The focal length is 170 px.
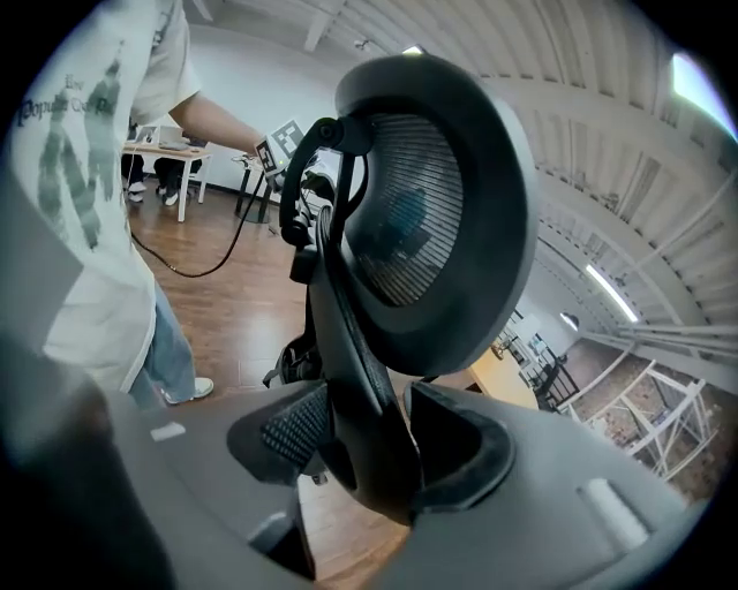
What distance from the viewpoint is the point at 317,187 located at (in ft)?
1.086

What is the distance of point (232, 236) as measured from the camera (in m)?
1.730
